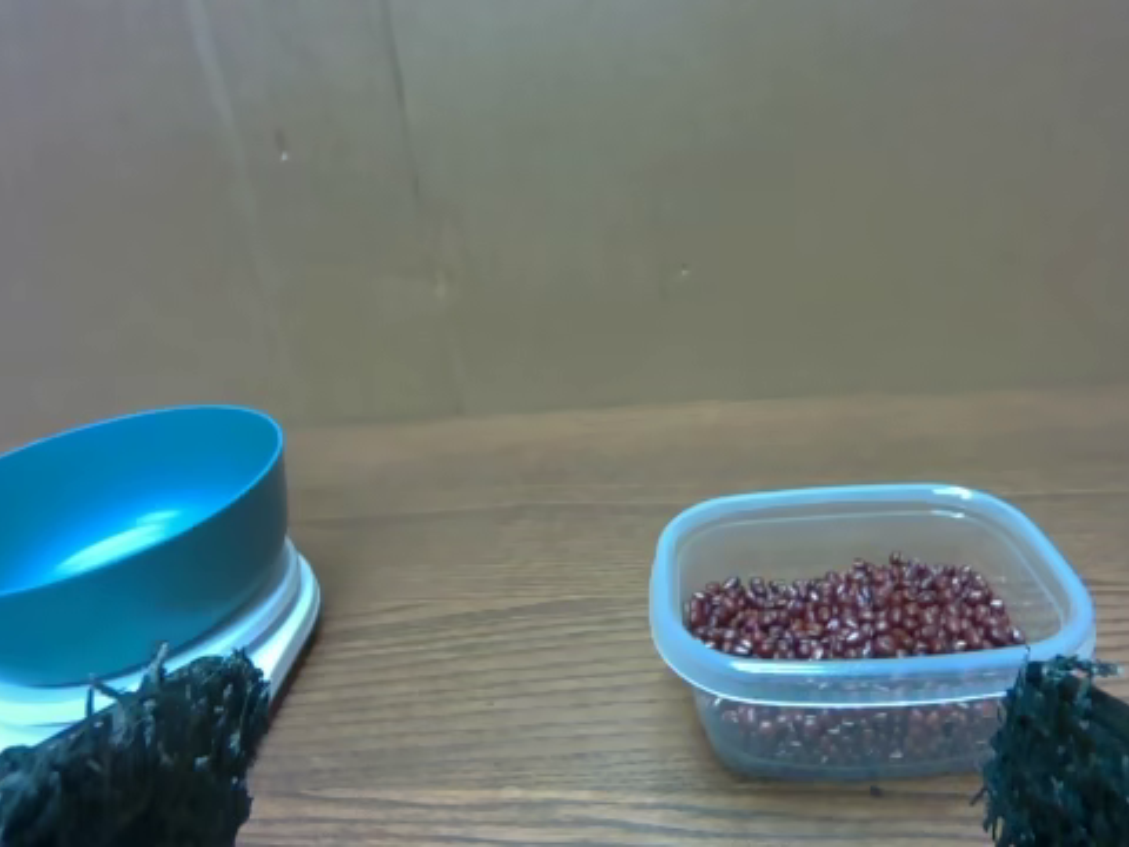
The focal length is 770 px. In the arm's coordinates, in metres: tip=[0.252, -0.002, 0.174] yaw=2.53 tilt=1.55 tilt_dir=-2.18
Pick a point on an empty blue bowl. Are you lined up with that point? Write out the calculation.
Empty blue bowl: pixel (92, 542)
Spot straight below the gripper: below the image
Gap right in the image ≈ -0.306 m
Gap up in the image ≈ 0.265 m
Image right, in the arm's axes = (cos(yaw), sin(yaw)) = (cos(2.53), sin(2.53)) = (-0.819, 0.574)
Image up, in the arm's axes = (-sin(yaw), cos(yaw)) = (-0.574, -0.819)
Move = gap right * image right + gap up * image up = -0.306 * (-0.819, 0.574) + 0.265 * (-0.574, -0.819) = (0.099, -0.393) m
Goal = tip + move = (0.252, -0.002) + (0.099, -0.393) = (0.351, -0.395) m
Length of the move = sqrt(0.099^2 + (-0.393)^2) = 0.405 m
Lined up (within 0.02 m)? 0.405 >= 0.02, so no
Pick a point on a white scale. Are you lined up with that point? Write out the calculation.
White scale: pixel (271, 634)
Spot straight below the gripper: below the image
Gap right in the image ≈ -0.191 m
Gap up in the image ≈ 0.214 m
Image right, in the arm's axes = (cos(yaw), sin(yaw)) = (cos(2.53), sin(2.53)) = (-0.819, 0.574)
Image up, in the arm's axes = (-sin(yaw), cos(yaw)) = (-0.574, -0.819)
Move = gap right * image right + gap up * image up = -0.191 * (-0.819, 0.574) + 0.214 * (-0.574, -0.819) = (0.034, -0.285) m
Goal = tip + move = (0.252, -0.002) + (0.034, -0.285) = (0.286, -0.287) m
Length of the move = sqrt(0.034^2 + (-0.285)^2) = 0.287 m
Lined up (within 0.02 m)? 0.287 >= 0.02, so no
